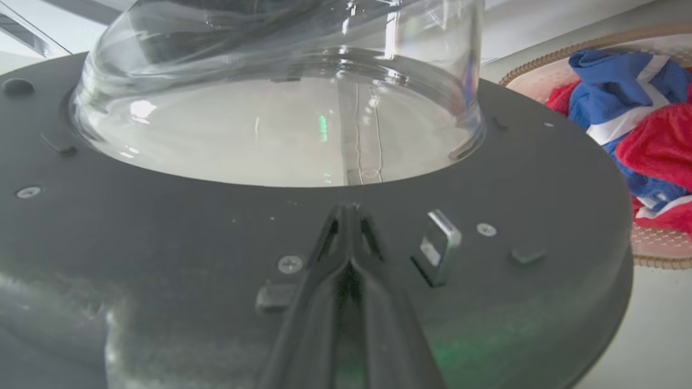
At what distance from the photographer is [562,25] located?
0.432 m

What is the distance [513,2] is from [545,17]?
0.076 metres

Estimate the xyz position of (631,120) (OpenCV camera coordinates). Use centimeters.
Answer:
(31.2, -8.1, 34.2)

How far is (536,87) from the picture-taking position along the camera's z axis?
1.523 feet

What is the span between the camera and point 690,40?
0.974 feet

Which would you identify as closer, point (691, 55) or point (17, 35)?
point (691, 55)

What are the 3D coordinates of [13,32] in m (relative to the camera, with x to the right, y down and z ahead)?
(-0.393, -0.192, 0.355)

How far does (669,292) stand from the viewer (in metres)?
0.422

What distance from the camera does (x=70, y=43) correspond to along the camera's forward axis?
0.387m

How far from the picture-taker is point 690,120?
0.993 ft

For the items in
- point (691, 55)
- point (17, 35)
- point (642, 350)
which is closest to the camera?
point (691, 55)

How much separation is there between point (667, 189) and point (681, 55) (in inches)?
5.73

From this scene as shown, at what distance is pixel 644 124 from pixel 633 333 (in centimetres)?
33.9

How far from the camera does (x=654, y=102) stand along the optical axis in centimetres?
34.0

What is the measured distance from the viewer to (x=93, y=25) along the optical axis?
1.108 ft

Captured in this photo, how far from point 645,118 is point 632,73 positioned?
54 mm

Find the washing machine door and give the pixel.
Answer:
(128, 244)

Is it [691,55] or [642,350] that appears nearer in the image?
[691,55]
